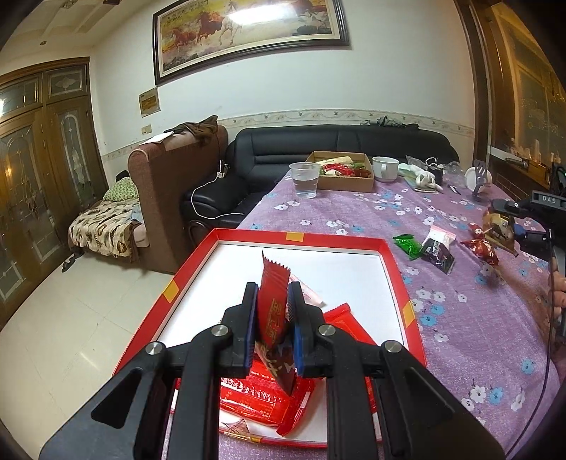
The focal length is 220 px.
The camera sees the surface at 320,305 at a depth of 9.0 inches.
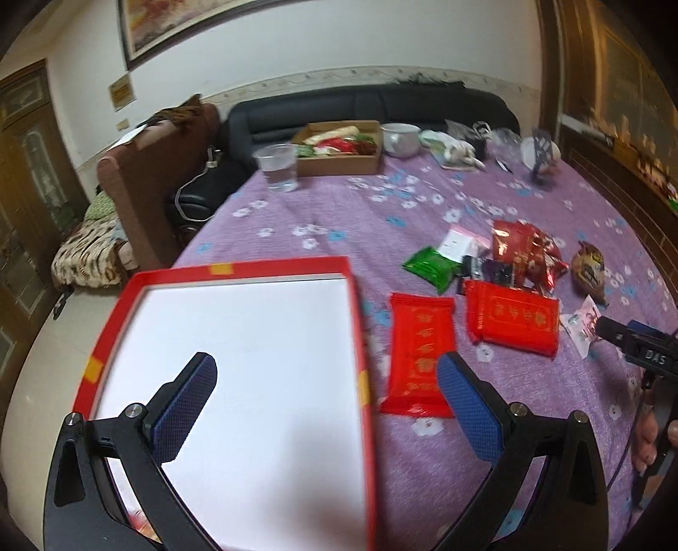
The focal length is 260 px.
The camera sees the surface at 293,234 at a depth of 13.4 inches.
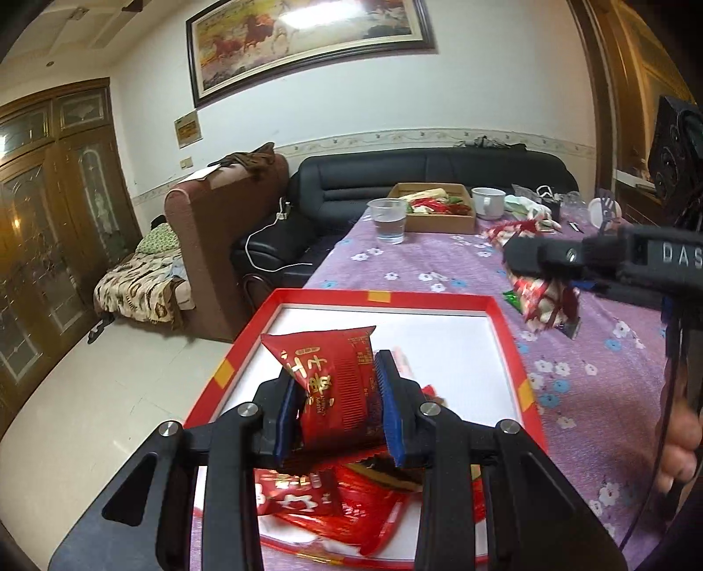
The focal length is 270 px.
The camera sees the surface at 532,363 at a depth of 8.4 inches.
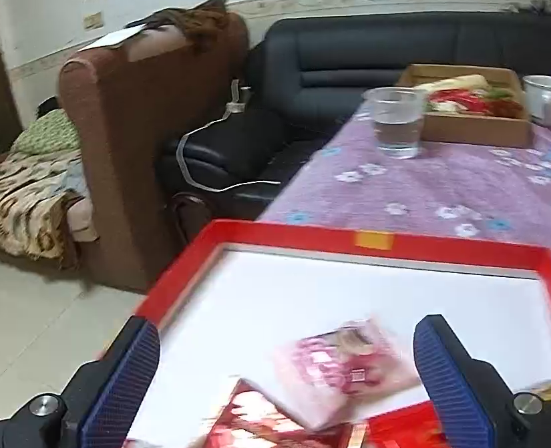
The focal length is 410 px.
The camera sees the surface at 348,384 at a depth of 7.4 inches.
